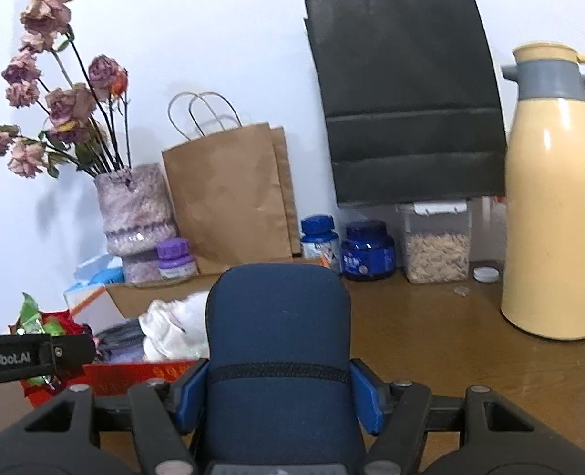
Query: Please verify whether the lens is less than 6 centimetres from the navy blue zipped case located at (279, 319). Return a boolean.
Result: False
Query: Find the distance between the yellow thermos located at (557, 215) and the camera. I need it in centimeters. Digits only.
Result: 27.7
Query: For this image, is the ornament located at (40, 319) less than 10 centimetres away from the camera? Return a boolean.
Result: False
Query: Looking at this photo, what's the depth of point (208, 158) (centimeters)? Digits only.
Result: 55.5
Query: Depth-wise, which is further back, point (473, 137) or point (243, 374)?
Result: point (473, 137)
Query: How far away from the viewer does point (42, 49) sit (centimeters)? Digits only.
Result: 43.3
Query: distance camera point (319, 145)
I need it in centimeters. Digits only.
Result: 58.9
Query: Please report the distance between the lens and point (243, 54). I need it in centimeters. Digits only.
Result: 57.0
